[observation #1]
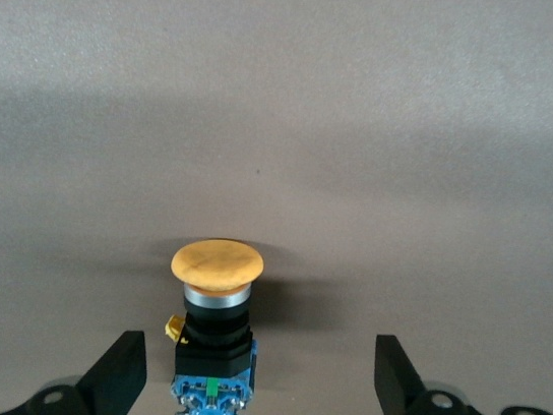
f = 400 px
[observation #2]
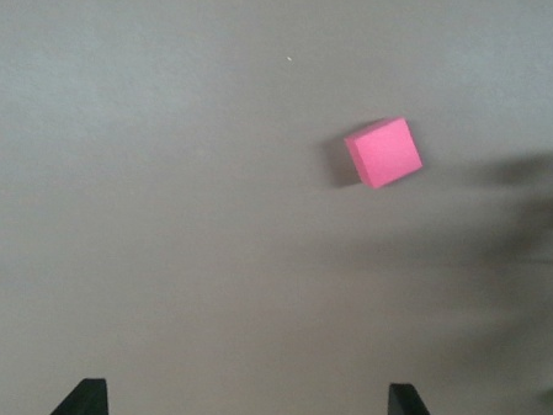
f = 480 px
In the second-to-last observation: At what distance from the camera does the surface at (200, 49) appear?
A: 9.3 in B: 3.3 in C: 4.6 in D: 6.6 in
D
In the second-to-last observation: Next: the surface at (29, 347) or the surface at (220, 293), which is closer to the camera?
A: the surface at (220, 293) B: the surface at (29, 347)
A
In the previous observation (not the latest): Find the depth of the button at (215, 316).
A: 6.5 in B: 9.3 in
A
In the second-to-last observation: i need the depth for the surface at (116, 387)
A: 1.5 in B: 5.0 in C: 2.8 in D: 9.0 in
B
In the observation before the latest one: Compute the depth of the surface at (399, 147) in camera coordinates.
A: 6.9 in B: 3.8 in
A
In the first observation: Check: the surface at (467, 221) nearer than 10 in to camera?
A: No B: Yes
B
